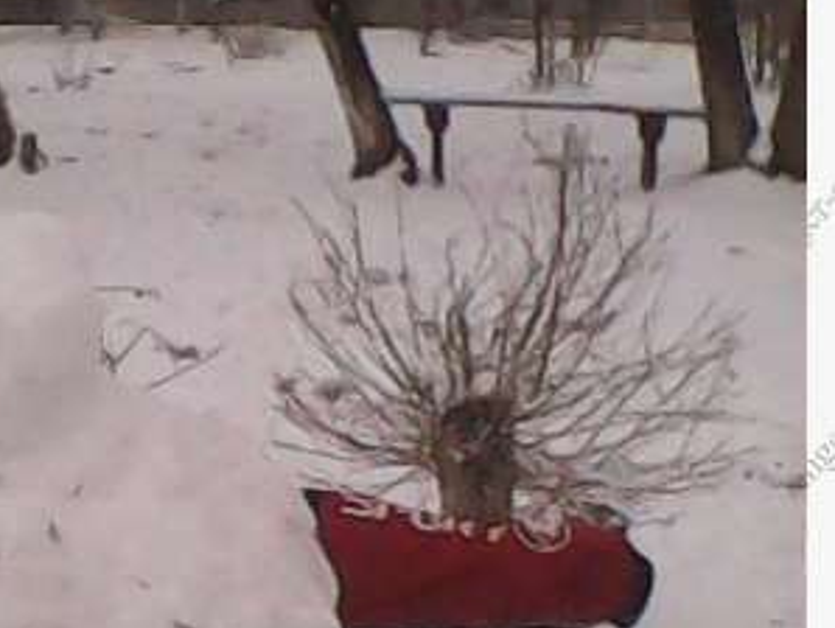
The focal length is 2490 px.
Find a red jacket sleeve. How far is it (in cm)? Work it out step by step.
Position in the image: (474, 573)
Opposite edges: (329, 559), (648, 587)
Size in the image = sqrt((648 - 329)**2 + (587 - 559)**2) = 320 px
Actual size ~ 38.1 cm
Depth = focal length * actual size / size in the image = 2490 * 38.1 / 320 = 296.5 cm
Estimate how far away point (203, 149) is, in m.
3.440
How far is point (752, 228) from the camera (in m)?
3.378
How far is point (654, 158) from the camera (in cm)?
344.5
